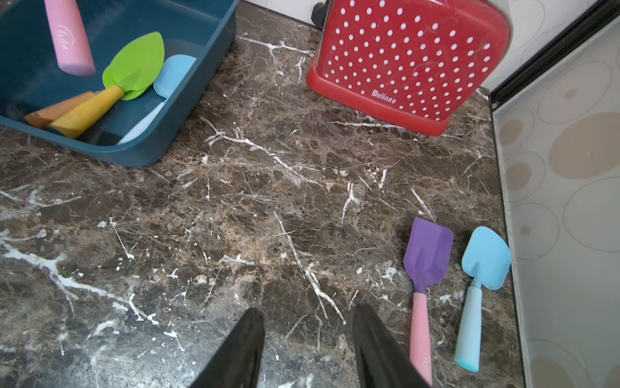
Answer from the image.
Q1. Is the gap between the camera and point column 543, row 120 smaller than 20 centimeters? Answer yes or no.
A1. no

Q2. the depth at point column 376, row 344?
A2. That's 7.0 centimeters.

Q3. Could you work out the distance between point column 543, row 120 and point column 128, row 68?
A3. Best guess: 77.3 centimeters.

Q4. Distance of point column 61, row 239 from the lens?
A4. Point column 61, row 239 sits about 27.0 centimeters away.

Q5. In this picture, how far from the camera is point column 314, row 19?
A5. About 46.1 centimeters.

